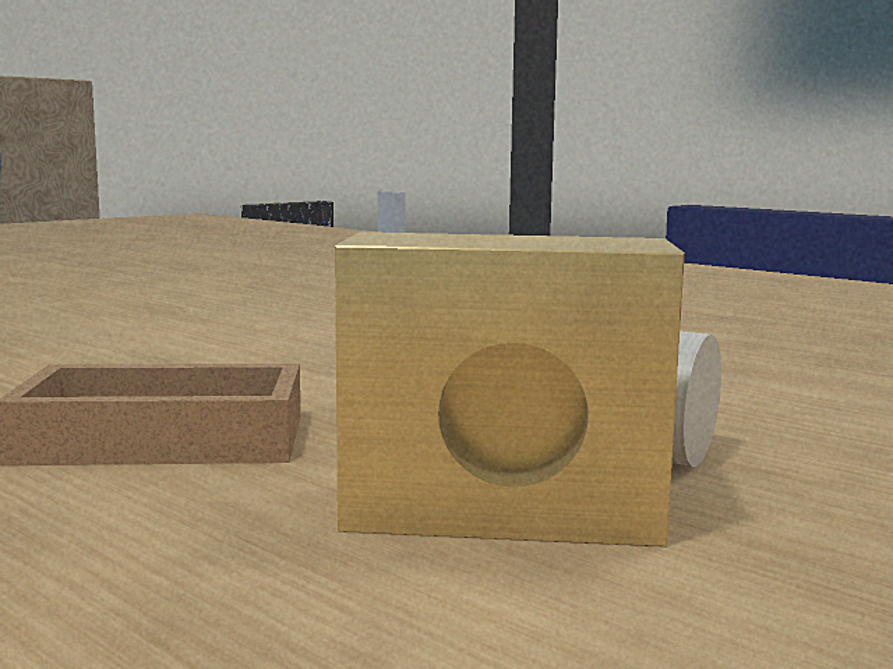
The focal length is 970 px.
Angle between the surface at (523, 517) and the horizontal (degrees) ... 90°
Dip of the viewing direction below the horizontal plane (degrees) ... 11°
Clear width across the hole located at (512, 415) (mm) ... 46 mm
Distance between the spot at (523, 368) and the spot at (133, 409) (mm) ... 156 mm
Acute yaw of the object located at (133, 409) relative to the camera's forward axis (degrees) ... 86°
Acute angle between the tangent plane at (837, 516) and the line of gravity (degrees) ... 90°
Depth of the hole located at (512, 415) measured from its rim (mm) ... 17 mm
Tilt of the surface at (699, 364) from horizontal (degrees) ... 88°
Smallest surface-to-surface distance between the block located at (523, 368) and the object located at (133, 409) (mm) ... 38 mm
